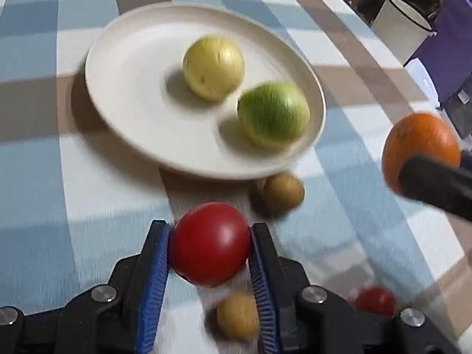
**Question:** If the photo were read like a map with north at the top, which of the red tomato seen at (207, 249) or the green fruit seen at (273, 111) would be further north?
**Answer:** The green fruit.

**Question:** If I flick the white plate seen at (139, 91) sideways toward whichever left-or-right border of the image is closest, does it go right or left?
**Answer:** Left.

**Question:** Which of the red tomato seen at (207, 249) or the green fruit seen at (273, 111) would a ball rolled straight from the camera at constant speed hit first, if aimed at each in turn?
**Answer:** The red tomato.

